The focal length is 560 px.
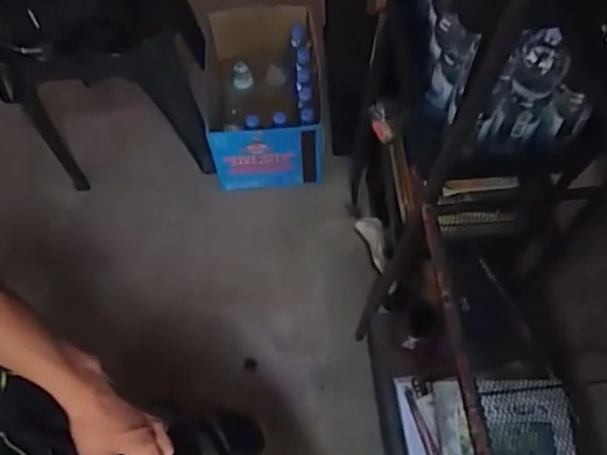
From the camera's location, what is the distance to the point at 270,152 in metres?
1.45

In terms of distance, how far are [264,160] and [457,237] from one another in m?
0.57

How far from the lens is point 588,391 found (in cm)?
100.4

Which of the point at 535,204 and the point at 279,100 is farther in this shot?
the point at 279,100

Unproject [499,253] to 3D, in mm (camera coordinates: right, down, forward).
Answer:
(398, 55, 1134)

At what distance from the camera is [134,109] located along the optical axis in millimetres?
1692

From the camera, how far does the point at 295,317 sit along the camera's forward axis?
4.737 feet

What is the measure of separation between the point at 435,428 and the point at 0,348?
0.79 meters

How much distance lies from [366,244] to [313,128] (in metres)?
0.32

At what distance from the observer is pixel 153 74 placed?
130.5 cm

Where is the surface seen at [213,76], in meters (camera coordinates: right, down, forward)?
(-0.279, -0.466, 1.772)

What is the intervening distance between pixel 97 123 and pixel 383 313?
1.03 meters

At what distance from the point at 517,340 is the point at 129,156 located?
1209 millimetres

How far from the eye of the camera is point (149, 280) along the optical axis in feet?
5.22

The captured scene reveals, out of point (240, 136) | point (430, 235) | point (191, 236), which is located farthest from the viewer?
point (191, 236)

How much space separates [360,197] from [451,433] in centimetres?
71.7

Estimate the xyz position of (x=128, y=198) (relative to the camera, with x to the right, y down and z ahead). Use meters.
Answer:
(-0.533, -0.084, 1.700)

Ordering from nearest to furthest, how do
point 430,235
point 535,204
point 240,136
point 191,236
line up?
point 430,235
point 535,204
point 240,136
point 191,236

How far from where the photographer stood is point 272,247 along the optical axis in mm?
1569

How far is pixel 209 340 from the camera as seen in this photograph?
4.769 feet

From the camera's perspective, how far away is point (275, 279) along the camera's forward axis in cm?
151.6

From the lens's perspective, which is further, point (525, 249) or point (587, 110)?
point (525, 249)

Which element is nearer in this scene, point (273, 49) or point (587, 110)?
point (587, 110)
